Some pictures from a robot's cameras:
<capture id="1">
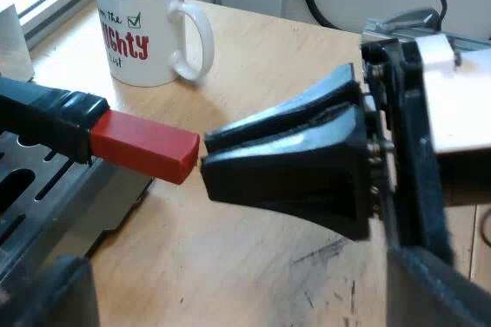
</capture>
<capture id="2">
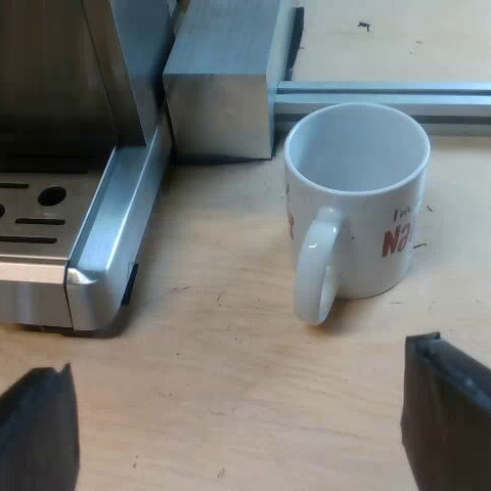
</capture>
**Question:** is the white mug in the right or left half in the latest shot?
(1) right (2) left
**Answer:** (1) right

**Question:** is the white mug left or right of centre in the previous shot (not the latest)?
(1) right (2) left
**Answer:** (2) left

